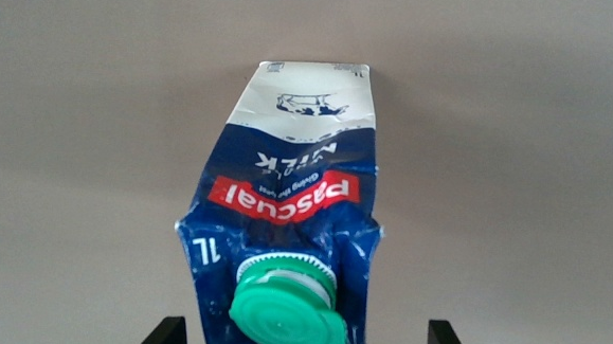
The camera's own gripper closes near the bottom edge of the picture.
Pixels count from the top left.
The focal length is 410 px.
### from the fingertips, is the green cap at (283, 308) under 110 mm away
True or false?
true

